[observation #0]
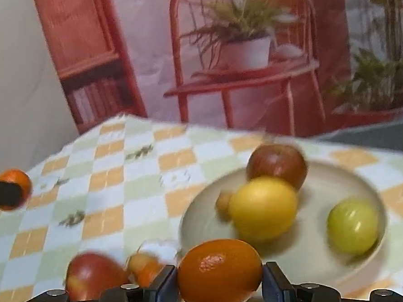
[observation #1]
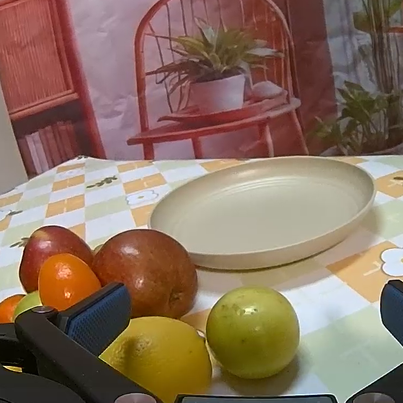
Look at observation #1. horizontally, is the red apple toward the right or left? Left
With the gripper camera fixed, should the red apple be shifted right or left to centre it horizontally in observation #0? Left
